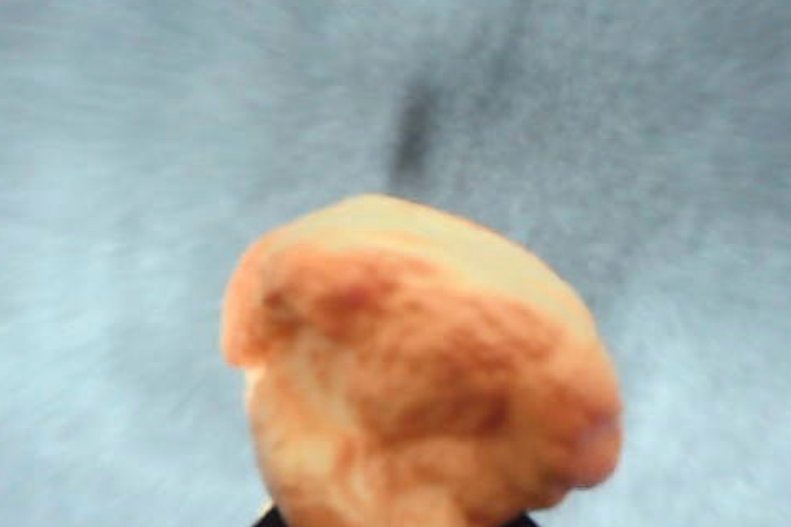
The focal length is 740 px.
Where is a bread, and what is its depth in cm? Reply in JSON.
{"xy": [419, 404], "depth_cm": 7.9}
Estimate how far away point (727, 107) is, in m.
0.143
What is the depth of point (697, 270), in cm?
15.3
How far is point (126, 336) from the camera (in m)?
0.169
